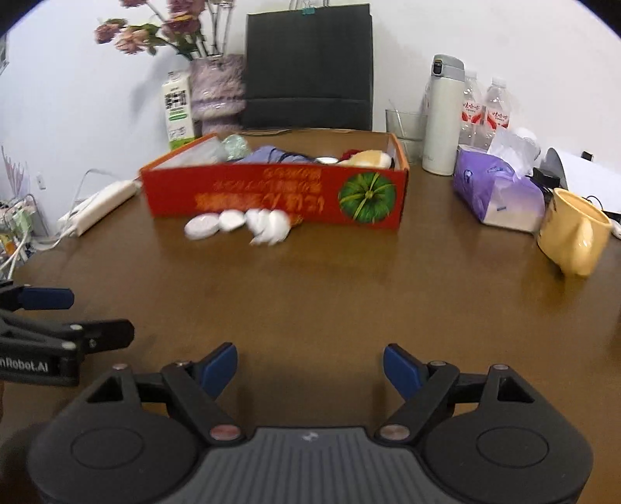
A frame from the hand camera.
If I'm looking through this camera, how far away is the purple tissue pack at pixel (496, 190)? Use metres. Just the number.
0.289

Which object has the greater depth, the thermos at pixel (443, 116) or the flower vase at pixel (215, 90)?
flower vase

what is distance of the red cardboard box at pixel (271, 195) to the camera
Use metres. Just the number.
0.298

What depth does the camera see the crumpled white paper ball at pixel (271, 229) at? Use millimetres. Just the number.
274

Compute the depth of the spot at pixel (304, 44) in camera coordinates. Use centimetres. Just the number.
40.5

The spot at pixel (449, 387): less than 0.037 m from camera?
No

